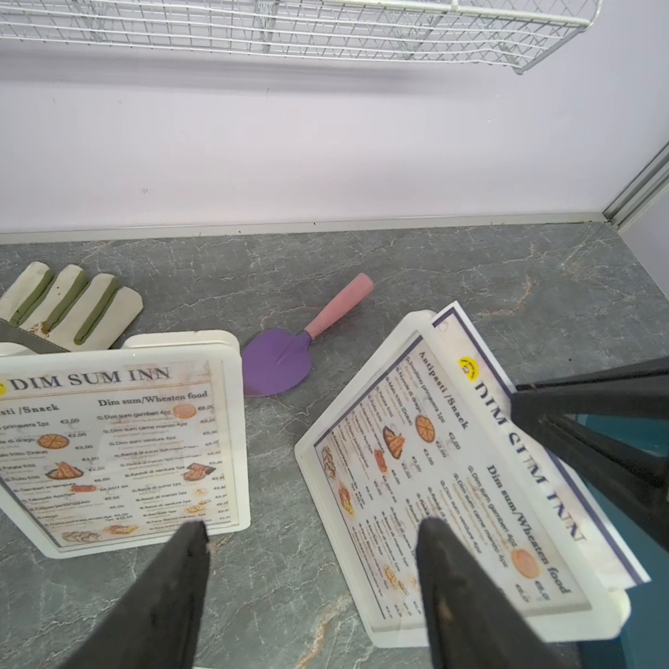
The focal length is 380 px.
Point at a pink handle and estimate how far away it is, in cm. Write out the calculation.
Position in the image: (361, 286)
Endpoints: (309, 334), (369, 278)
Size in the image = √((369 − 309)² + (334 − 278)²) = 82 px
Actual size ≈ 10.3 cm
Depth = focal length × actual size ÷ size in the image = 380 × 10.3 ÷ 82 = 47.7 cm
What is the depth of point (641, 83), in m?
0.502
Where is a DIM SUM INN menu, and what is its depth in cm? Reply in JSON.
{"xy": [101, 440], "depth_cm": 23.1}
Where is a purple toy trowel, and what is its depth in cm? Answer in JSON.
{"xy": [275, 358], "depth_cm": 43.9}
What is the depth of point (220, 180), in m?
0.497
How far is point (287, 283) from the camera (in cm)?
50.5
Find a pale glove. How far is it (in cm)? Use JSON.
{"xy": [52, 314], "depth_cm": 42.9}
